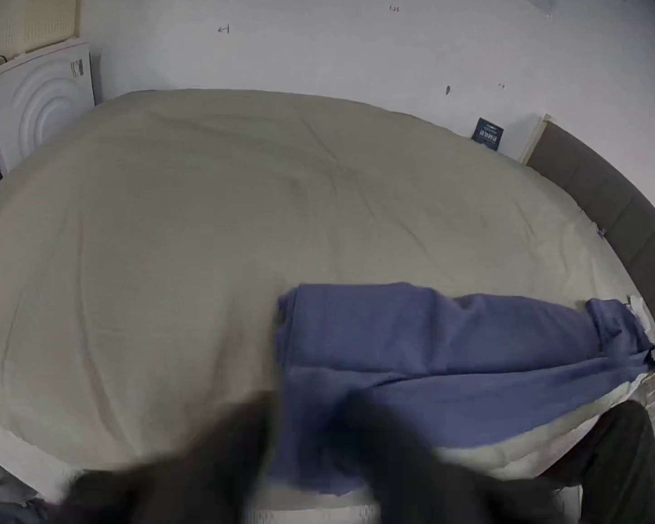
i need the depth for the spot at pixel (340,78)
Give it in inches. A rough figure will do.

36 in

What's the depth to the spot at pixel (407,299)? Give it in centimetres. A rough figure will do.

18 cm

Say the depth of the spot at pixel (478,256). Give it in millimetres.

300 mm

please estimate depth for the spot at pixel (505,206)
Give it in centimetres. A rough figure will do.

46 cm

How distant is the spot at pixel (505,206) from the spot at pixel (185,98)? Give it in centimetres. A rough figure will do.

94 cm

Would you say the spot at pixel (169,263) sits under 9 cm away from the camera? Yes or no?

No

